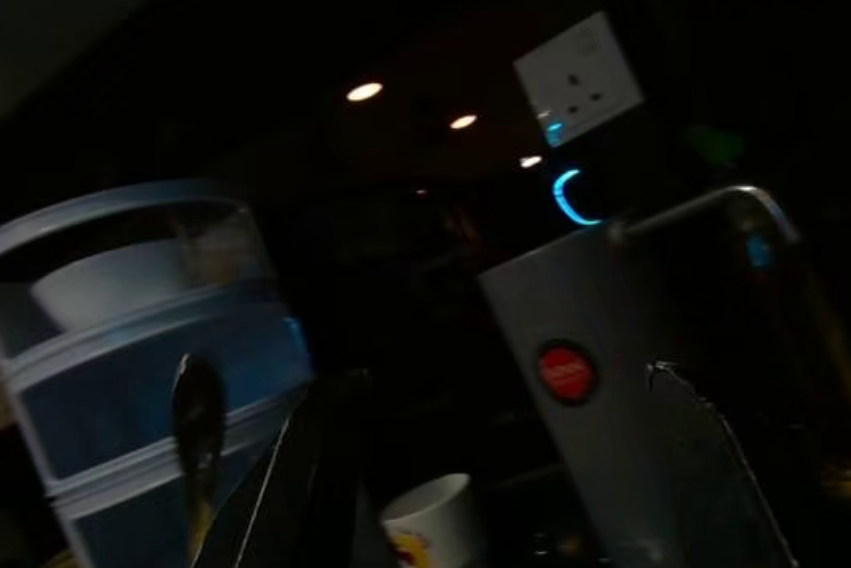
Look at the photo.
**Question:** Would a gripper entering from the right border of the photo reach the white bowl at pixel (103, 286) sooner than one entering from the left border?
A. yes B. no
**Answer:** B

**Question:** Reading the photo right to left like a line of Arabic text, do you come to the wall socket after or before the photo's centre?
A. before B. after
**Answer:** A

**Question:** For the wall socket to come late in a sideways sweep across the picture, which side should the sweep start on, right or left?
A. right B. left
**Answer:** B

